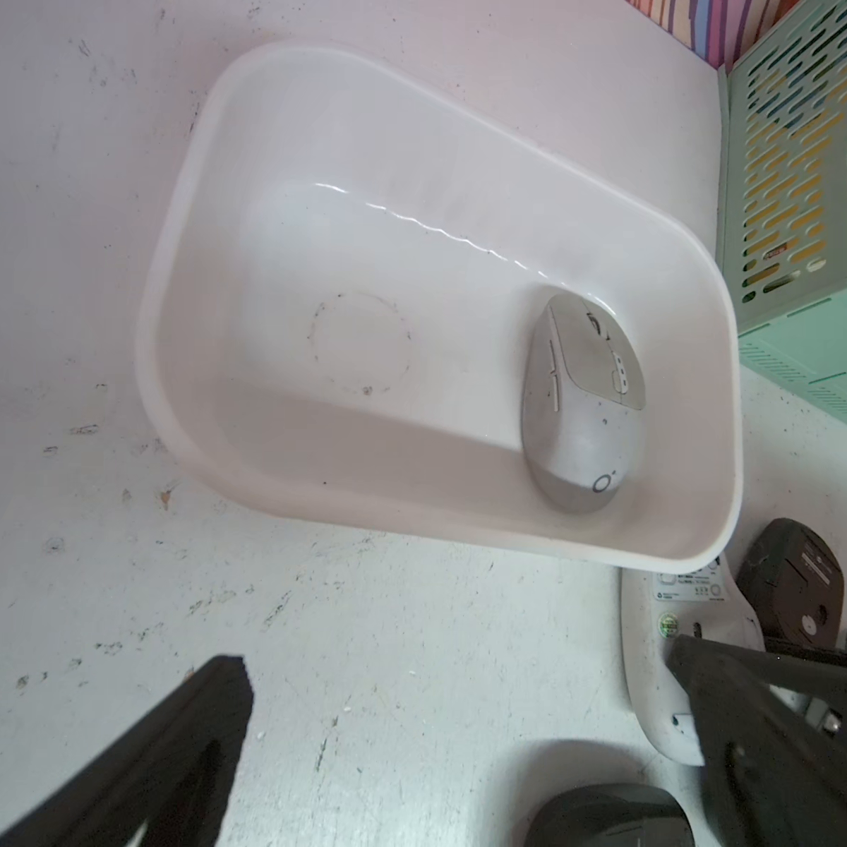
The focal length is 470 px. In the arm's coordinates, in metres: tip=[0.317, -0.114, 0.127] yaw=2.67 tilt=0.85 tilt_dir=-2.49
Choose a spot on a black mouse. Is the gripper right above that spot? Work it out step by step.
Black mouse: at (599, 816)
Going straight down, the gripper lands at: (346, 621)
Gap right in the picture ≈ 0.104 m
Gap up in the picture ≈ -0.074 m
Picture right, in the arm's axes = (cos(yaw), sin(yaw)) = (cos(2.67), sin(2.67)) = (-0.891, 0.454)
Picture up, in the arm's axes = (-sin(yaw), cos(yaw)) = (-0.454, -0.891)
Move = gap right * picture right + gap up * picture up = 0.104 * (-0.891, 0.454) + (-0.074) * (-0.454, -0.891) = (-0.059, 0.113) m
New position = tip + move = (0.317, -0.114) + (-0.059, 0.113) = (0.258, -0.001) m
Distance to move = sqrt((-0.059)^2 + 0.113^2) = 0.127 m
Lined up (within 0.02 m)? 0.127 >= 0.02, so no
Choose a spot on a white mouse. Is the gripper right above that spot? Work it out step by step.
White mouse: at (585, 377)
Going straight down, the gripper lands at: (346, 621)
Gap right in the picture ≈ 0.099 m
Gap up in the picture ≈ 0.101 m
Picture right, in the arm's axes = (cos(yaw), sin(yaw)) = (cos(2.67), sin(2.67)) = (-0.891, 0.454)
Picture up, in the arm's axes = (-sin(yaw), cos(yaw)) = (-0.454, -0.891)
Move = gap right * picture right + gap up * picture up = 0.099 * (-0.891, 0.454) + 0.101 * (-0.454, -0.891) = (-0.134, -0.045) m
New position = tip + move = (0.317, -0.114) + (-0.134, -0.045) = (0.183, -0.159) m
Distance to move = sqrt((-0.134)^2 + (-0.045)^2) = 0.141 m
Lined up (within 0.02 m)? 0.141 >= 0.02, so no
